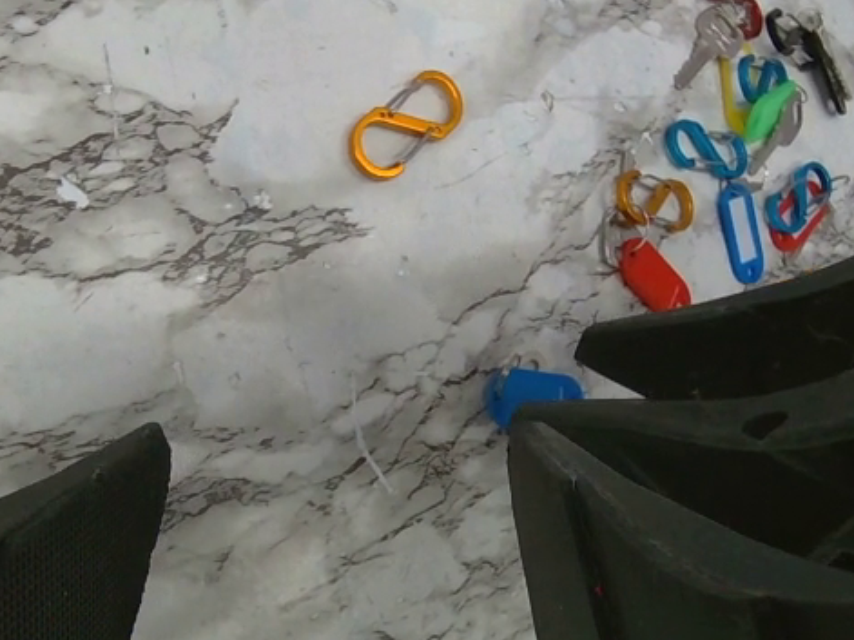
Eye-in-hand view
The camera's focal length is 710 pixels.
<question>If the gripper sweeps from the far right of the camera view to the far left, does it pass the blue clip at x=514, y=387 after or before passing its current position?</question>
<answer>before</answer>
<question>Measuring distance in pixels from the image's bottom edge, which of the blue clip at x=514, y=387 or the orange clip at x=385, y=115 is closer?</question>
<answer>the blue clip</answer>
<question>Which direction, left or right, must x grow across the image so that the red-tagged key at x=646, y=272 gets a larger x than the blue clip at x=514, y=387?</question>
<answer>right</answer>
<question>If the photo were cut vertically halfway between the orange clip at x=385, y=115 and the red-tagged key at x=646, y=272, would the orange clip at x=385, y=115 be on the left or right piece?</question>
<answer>left</answer>
